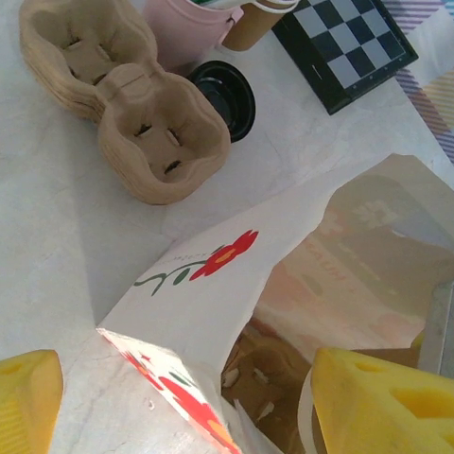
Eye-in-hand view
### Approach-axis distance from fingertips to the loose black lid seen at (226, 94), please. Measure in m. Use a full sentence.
Along where the gripper points, the separation between its tips and the loose black lid seen at (226, 94) is 0.382 meters.

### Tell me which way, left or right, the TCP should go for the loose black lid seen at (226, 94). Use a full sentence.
For alignment with the loose black lid seen at (226, 94), the direction of travel is right.

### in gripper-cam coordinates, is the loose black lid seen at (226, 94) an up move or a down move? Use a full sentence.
Per the wrist feed, pointing the jaws at the loose black lid seen at (226, 94) needs a move up.

